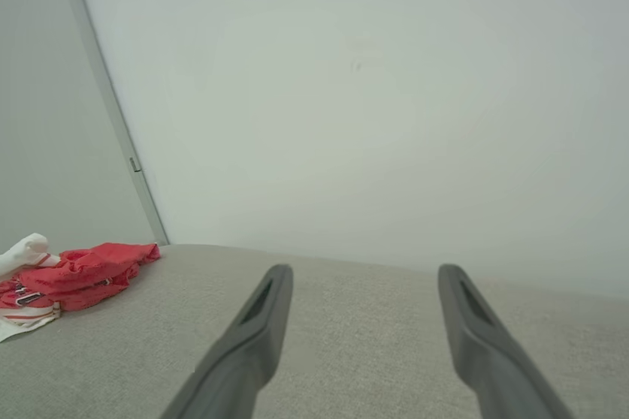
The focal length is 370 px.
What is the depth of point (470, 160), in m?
0.556
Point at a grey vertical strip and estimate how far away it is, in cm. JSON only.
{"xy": [80, 11], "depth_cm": 79.3}
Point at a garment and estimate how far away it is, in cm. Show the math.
Pixel: (74, 281)
Edge pixels: (23, 239), (56, 317)
Size in the image = √((56 − 23)² + (317 − 239)²) = 85 px
True size ≈ 9.9 cm
Distance from the camera = focal length × true size / size in the image = 370 × 9.9 / 85 = 43.1 cm
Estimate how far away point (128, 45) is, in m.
0.788
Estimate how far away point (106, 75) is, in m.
0.853
